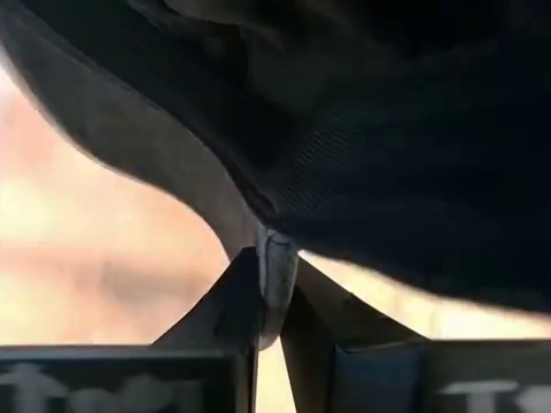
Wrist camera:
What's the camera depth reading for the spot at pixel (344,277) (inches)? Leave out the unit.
10.4

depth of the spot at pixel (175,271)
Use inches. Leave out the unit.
10.3

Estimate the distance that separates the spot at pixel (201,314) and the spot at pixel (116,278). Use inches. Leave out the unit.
8.7

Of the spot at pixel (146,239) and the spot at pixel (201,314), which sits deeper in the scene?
spot at pixel (146,239)

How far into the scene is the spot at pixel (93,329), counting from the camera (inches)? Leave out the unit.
10.1

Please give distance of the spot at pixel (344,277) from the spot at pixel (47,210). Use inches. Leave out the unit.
8.8

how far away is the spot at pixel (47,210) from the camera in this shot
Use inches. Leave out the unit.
10.3

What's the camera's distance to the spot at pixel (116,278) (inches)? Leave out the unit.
10.2

